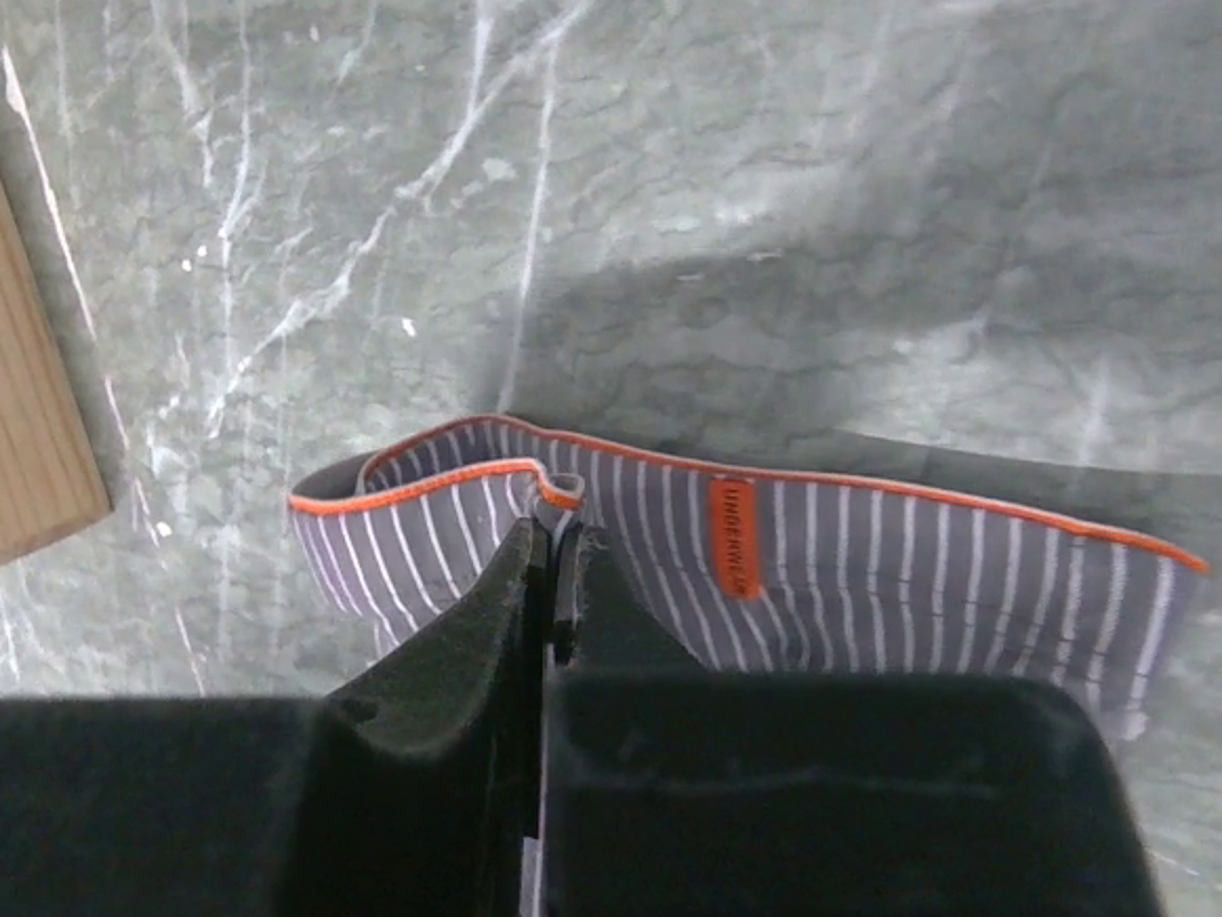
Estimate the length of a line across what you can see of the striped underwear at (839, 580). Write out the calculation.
Real span ≈ 20.0 cm
Edge pixels: (293, 516), (1178, 621)
Span in pixels = √((1178 - 293)² + (621 - 516)²) = 891 px
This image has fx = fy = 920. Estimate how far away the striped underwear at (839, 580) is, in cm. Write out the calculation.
Distance from the camera = focal length · real span / span in pixels = 920 · 20.0 / 891 = 20.7 cm
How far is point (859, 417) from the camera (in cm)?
18.4
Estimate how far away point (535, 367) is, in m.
0.224
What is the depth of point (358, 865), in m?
0.040
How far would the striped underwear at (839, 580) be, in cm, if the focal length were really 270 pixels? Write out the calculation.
Distance from the camera = focal length · real span / span in pixels = 270 · 20.0 / 891 = 6.1 cm
